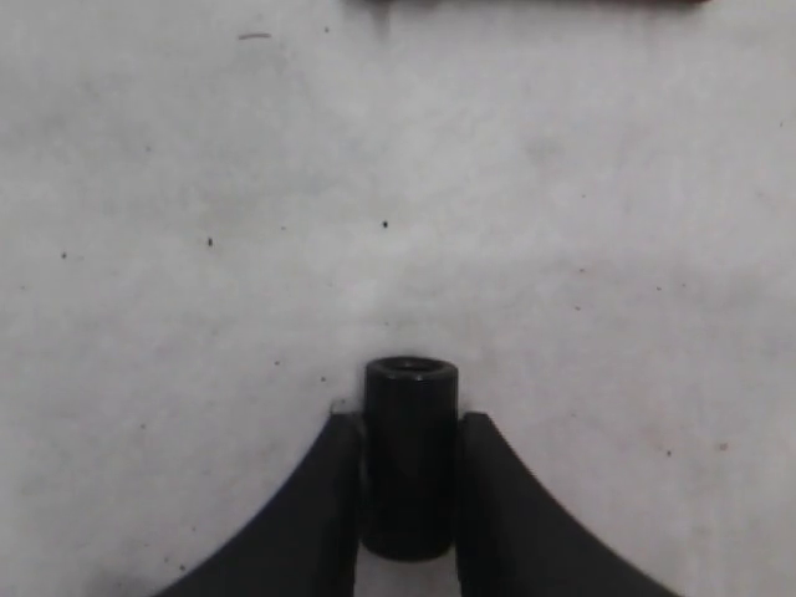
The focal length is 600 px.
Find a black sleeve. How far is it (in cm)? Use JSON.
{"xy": [409, 454], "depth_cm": 10.6}
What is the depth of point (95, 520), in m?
0.118
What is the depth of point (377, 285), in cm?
12.0
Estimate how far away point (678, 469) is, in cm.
13.2
